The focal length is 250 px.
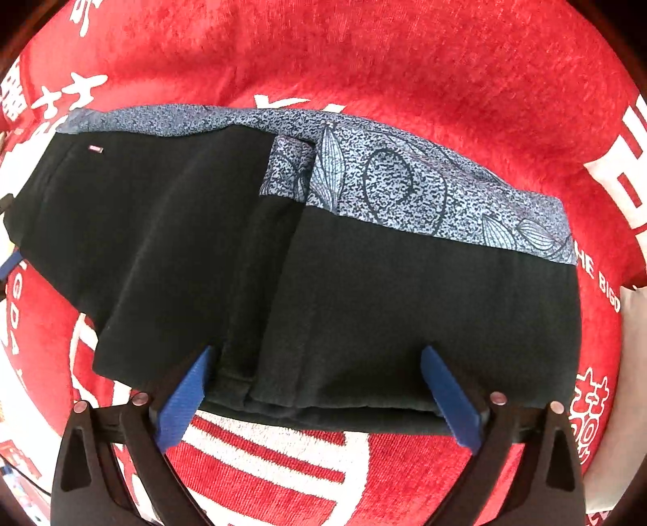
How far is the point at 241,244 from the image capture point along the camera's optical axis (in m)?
0.122

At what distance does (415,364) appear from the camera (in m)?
0.099

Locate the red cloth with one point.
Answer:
(364,57)

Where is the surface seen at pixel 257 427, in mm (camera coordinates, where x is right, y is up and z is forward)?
(-34, -86, 120)

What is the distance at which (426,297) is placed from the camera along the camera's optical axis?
0.106 m

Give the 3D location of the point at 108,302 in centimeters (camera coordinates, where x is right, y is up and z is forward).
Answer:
(-14.2, -1.7, 12.4)

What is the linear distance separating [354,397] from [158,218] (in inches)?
5.89

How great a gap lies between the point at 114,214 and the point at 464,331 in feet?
0.799

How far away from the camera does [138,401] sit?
61mm

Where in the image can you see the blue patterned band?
[425, 190]

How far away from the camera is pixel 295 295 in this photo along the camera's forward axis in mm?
103

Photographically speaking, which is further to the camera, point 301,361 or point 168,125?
point 168,125

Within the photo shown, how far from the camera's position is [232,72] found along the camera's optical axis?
0.189m

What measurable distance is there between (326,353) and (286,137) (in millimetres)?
117

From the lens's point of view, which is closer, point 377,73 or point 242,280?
point 242,280

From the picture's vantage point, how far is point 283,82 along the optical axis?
0.639 ft

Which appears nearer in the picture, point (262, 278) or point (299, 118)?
point (262, 278)

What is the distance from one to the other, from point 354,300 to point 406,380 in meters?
0.043

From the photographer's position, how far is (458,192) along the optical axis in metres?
0.107
